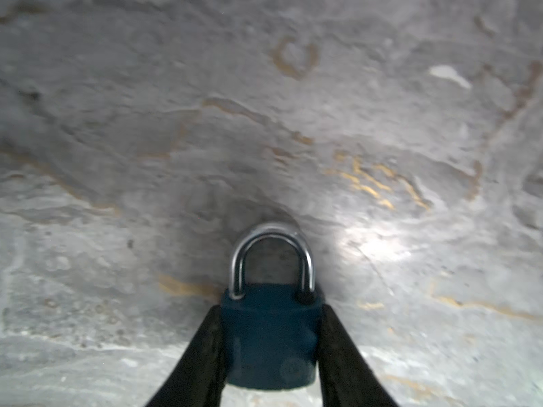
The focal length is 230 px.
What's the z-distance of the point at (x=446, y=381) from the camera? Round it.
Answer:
Maybe 0.11 meters.
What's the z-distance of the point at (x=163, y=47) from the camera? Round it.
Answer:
Maybe 0.07 meters.
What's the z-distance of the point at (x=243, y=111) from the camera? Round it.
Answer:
Maybe 0.08 meters.
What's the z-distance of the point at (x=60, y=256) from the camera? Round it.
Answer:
Maybe 0.09 meters.
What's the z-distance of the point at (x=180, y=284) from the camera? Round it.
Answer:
Maybe 0.10 meters.
